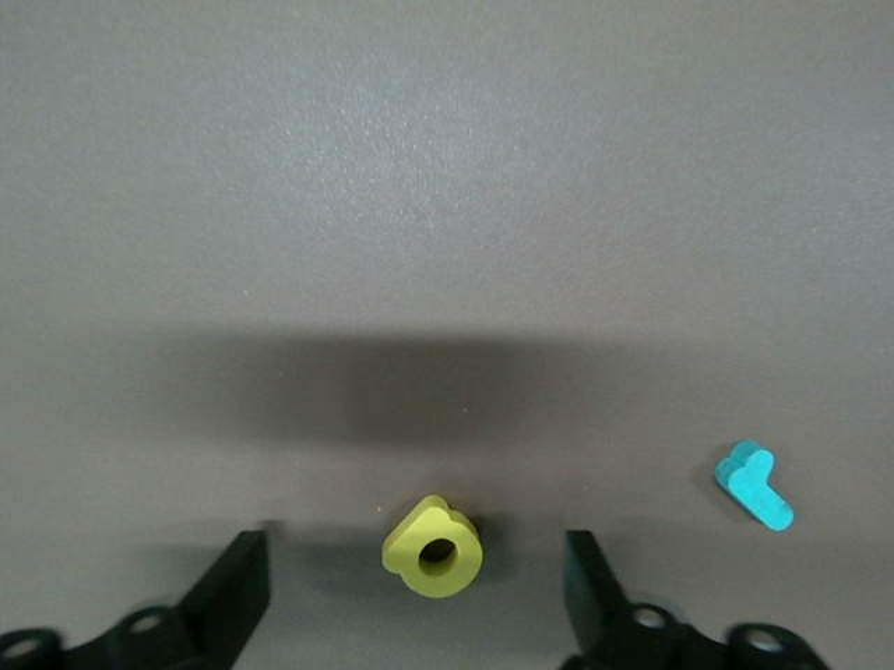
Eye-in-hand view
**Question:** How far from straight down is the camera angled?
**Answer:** 8°

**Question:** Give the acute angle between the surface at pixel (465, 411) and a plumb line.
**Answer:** 90°

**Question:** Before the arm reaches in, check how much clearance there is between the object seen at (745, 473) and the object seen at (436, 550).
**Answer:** 2.9 inches

